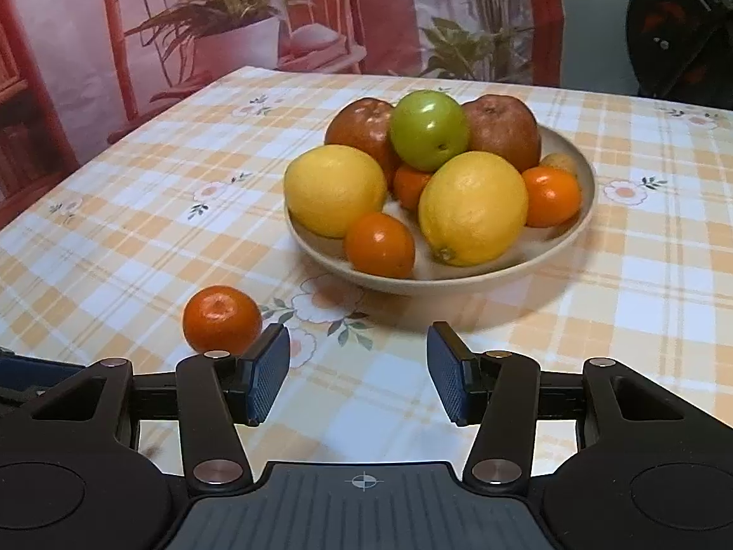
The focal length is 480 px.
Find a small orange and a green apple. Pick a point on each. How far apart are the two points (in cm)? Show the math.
Small orange: pixel (378, 243), depth: about 24.0 cm
Green apple: pixel (428, 134), depth: about 25.6 cm
Difference in the image plane: about 6.5 cm
Depth difference = 25.6 - 24.0 = 1.6 cm
Straight-line distance = sqrt(difference in the image plane^2 + depth difference^2) = sqrt(6.5^2 + 1.6^2) = 6.7 cm
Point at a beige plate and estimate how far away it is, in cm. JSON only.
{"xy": [554, 143], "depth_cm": 30.8}
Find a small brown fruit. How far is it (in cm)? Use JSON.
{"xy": [501, 122], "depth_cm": 27.6}
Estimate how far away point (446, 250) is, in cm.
23.1
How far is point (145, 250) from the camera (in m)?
0.33
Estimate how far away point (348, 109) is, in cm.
31.6
